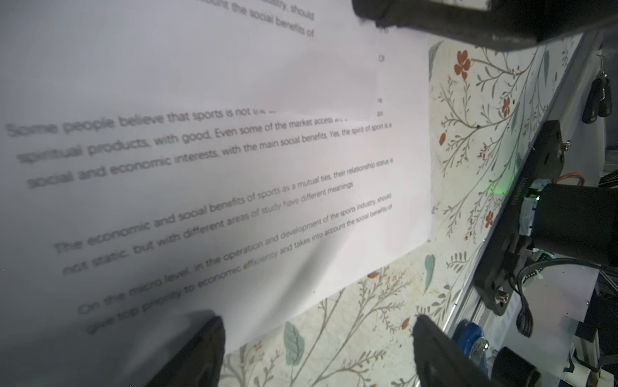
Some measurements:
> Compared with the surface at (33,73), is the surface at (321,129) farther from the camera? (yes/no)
yes
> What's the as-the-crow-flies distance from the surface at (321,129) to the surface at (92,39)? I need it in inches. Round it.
3 inches
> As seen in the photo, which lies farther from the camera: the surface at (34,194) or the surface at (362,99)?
the surface at (362,99)
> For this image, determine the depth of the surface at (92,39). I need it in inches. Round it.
3 inches
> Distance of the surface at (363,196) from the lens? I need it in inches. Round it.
5 inches
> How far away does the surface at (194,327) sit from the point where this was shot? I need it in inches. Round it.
4 inches
